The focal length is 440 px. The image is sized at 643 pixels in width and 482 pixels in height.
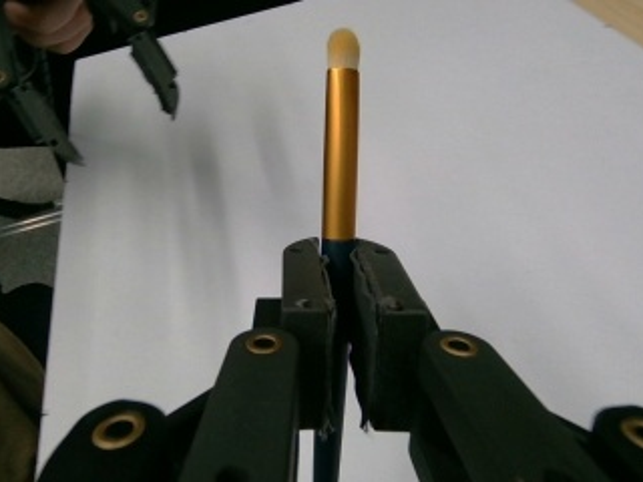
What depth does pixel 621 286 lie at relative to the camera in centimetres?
25.7

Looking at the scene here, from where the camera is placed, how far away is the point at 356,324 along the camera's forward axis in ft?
0.287

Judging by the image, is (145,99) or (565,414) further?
(145,99)

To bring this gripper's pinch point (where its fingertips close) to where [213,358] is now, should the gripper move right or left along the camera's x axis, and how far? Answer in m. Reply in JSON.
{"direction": "left", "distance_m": 0.064}

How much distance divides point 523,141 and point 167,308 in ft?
0.921

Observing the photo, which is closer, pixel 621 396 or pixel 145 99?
pixel 621 396

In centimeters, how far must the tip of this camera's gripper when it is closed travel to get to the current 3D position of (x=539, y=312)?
18.7

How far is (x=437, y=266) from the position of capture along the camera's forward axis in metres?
0.276

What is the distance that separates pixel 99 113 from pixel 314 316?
42.6 centimetres

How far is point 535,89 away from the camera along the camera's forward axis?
0.367 meters

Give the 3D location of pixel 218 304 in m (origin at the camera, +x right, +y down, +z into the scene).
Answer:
(-0.066, 0.040, 0.275)

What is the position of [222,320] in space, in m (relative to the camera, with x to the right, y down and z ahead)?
(-0.062, 0.049, 0.268)

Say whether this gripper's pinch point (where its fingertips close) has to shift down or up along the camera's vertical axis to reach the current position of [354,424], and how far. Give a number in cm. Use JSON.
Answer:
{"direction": "down", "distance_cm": 8.7}

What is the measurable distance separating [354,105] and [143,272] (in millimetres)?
249

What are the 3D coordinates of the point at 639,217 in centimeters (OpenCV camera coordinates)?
(19.6, -1.4, 28.3)

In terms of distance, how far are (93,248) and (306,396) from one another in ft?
0.961

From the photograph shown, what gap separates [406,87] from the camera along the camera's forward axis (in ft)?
1.269

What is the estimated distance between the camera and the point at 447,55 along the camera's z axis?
1.344 feet

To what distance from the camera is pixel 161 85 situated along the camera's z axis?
221 mm

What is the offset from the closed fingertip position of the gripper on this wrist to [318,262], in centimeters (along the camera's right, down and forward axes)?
(-0.2, -0.2, -1.9)

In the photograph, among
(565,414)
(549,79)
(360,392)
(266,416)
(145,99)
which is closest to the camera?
(266,416)

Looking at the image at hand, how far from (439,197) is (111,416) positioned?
0.921 ft

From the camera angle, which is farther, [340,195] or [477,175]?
[477,175]

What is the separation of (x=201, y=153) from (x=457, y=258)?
22.2 cm

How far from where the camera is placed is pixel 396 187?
318mm

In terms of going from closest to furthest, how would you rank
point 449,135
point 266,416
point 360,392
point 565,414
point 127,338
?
1. point 266,416
2. point 360,392
3. point 565,414
4. point 127,338
5. point 449,135

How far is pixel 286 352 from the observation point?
6.7cm
